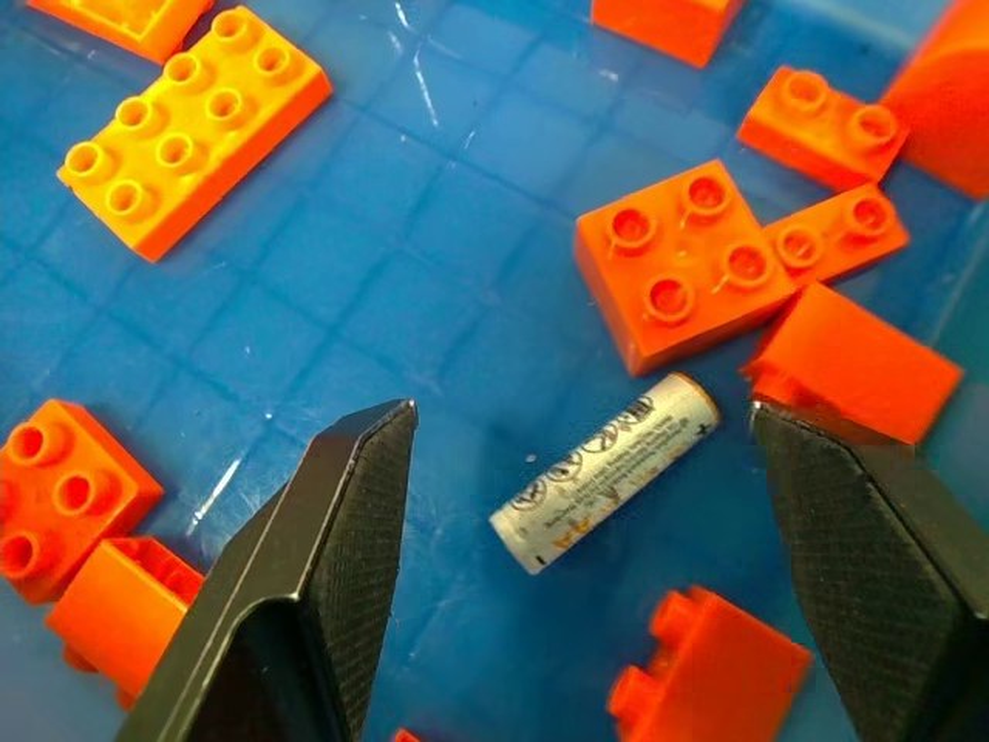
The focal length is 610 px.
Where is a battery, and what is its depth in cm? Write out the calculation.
Position in the image: (660, 425)
Edge pixels: (508, 549), (702, 391)
Size in pixels = √((702 - 508)² + (549 - 391)²) = 250 px
True size ≈ 4.8 cm
Depth = focal length × true size / size in pixels = 610 × 4.8 / 250 = 11.7 cm
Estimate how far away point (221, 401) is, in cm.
13.7
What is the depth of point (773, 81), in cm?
13.6
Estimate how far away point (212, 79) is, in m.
0.15
